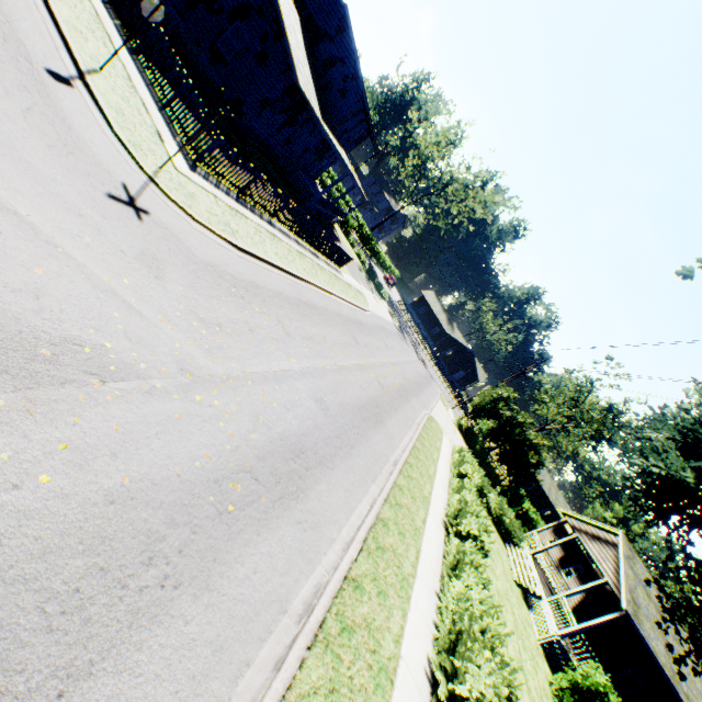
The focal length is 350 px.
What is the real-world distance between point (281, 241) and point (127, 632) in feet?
47.6

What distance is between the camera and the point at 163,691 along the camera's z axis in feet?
11.3

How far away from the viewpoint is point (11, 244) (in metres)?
4.55

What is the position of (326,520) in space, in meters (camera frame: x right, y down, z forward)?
(-0.52, 3.58, 7.42)

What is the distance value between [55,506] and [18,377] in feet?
4.77

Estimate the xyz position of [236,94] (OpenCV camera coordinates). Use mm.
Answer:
(-6164, -13773, 18875)

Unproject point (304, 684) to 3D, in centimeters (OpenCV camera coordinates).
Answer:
(-63, 449, 472)

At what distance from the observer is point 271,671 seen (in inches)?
179

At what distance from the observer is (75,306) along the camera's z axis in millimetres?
4879

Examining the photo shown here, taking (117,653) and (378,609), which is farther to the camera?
(378,609)

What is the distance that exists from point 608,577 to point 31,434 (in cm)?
2579

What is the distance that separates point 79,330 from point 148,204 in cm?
450

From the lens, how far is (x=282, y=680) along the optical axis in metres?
4.48

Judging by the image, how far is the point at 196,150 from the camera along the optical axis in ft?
38.6

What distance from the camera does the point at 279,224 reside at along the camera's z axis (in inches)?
674

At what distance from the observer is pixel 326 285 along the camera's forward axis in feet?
62.0

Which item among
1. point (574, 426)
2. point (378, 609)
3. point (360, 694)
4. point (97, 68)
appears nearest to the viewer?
point (360, 694)

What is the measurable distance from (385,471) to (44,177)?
11.2m

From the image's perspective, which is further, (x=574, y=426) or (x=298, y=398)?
(x=574, y=426)

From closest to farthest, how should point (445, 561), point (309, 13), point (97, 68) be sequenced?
point (97, 68)
point (445, 561)
point (309, 13)

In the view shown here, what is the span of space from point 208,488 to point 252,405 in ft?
7.49

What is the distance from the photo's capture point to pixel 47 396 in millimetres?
3963

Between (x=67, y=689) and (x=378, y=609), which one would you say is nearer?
(x=67, y=689)
